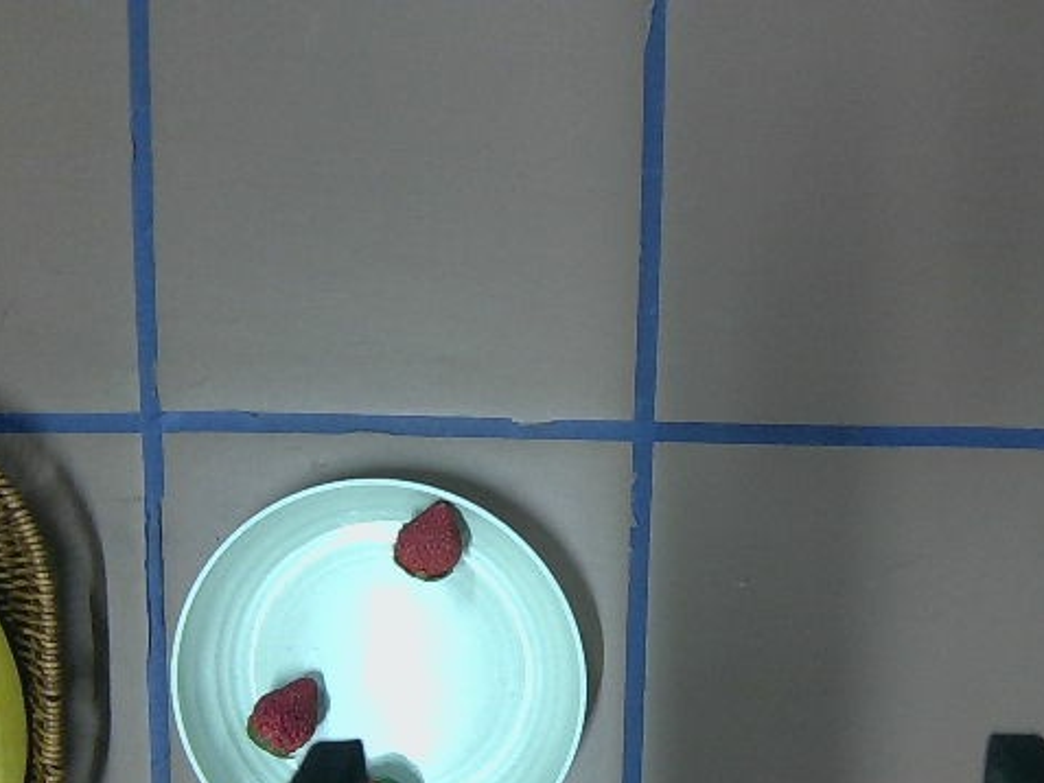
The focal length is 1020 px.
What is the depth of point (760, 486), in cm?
49.1
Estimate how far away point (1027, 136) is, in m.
0.47
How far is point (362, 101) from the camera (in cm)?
47.1
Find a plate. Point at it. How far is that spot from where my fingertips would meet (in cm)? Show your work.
Where the fingertips would meet: at (673, 769), depth ≈ 15.9 cm
Plate: at (458, 672), depth ≈ 50.0 cm
Forward = object depth - fingertip depth = 50.0 - 15.9 = 34.1 cm
Right of the fingertips ≈ -8.0 cm
Down from the fingertips ≈ 3.5 cm
Straight-line distance = sqrt(forward^2 + right^2 + down^2) = sqrt(34.1^2 + (-8.0)^2 + 3.5^2) = 35.2 cm
